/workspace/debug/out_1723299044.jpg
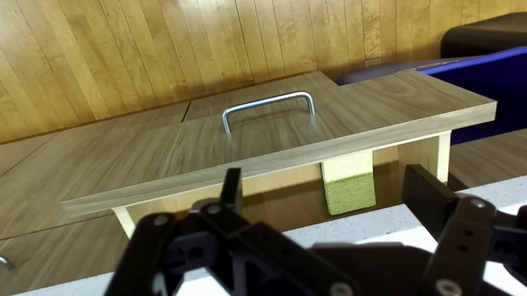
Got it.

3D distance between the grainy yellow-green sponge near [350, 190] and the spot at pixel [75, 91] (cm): 100.6
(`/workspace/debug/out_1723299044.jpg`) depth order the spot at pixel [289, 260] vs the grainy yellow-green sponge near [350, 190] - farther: grainy yellow-green sponge near [350, 190]
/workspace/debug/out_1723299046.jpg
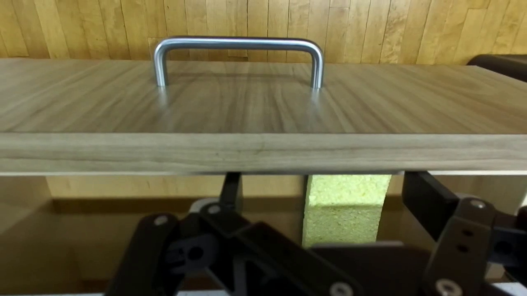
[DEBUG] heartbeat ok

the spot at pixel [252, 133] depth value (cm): 13.4
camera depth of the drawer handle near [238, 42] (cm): 18.4
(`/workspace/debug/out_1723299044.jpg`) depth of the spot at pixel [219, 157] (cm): 30.4
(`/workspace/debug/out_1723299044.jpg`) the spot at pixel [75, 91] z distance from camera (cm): 102.4
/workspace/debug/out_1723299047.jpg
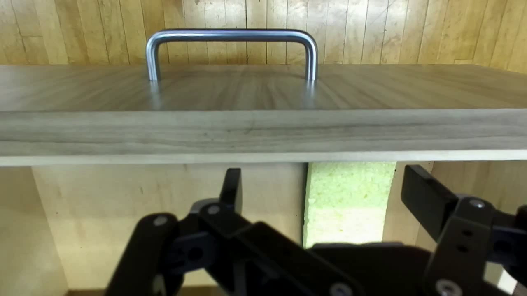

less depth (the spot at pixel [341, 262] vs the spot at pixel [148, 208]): spot at pixel [341, 262]
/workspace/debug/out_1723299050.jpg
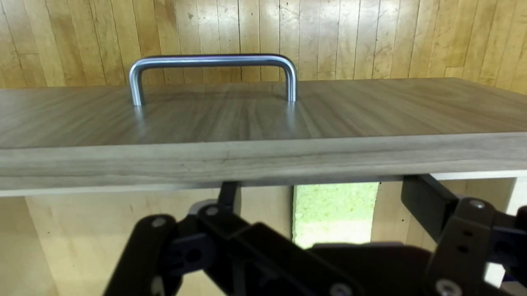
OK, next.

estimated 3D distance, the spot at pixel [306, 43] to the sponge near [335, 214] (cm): 73.6
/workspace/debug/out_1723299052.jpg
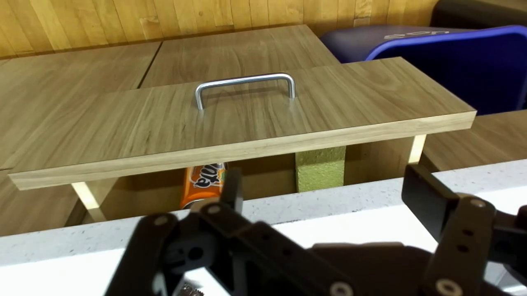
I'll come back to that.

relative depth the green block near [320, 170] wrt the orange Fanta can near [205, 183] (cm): 8.8
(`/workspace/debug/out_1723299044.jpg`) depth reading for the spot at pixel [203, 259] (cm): 10.9
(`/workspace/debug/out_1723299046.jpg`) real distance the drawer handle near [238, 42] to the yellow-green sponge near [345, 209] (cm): 17.1
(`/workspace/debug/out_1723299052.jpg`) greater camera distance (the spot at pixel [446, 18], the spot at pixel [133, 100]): spot at pixel [446, 18]
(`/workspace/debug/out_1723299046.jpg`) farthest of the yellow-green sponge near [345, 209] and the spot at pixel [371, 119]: yellow-green sponge near [345, 209]
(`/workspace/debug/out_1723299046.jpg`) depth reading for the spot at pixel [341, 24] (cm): 87.6
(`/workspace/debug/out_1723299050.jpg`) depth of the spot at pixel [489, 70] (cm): 95.2
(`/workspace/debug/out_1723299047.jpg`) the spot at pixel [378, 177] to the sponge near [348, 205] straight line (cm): 3.4
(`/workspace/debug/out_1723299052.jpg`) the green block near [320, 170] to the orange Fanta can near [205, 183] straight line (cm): 17.0
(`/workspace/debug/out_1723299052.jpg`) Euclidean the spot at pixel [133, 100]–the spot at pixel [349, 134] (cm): 25.6
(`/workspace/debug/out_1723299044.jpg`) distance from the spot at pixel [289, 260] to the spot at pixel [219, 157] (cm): 23.1
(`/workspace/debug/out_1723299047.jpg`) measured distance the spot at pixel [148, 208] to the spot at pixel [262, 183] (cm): 10.3
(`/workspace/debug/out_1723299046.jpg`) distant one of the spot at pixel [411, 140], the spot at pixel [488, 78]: spot at pixel [488, 78]
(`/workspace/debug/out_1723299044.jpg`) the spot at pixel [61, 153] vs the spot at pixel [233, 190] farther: spot at pixel [61, 153]
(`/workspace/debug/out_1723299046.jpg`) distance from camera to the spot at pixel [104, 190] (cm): 26.8
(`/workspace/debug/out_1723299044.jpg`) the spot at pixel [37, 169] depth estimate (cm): 72.0
